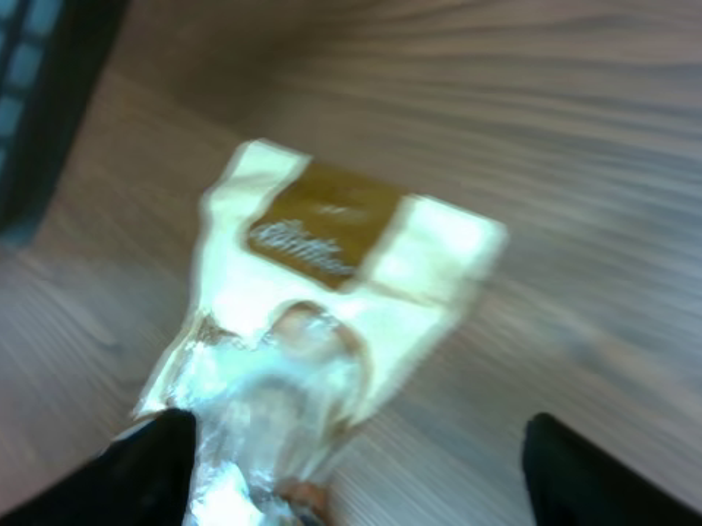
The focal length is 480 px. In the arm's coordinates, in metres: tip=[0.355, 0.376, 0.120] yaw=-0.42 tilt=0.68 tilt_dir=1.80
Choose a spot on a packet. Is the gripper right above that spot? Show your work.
Packet: pixel (342, 263)
Going straight down, the gripper lands at: (488, 367)
Gap right in the image ≈ -0.062 m
Gap up in the image ≈ 0.045 m
Image right, in the arm's axes = (cos(yaw), sin(yaw)) = (cos(-0.42), sin(-0.42)) = (0.913, -0.408)
Image up, in the arm's axes = (-sin(yaw), cos(yaw)) = (0.408, 0.913)
Move = gap right × image right + gap up × image up = -0.062 × (0.913, -0.408) + 0.045 × (0.408, 0.913) = (-0.038, 0.066) m
New position = tip + move = (0.355, 0.376) + (-0.038, 0.066) = (0.317, 0.442) m
Distance to move = √((-0.038)² + 0.066²) = 0.076 m
Lined up (within 0.02 m)? 0.076 ≥ 0.02, so no
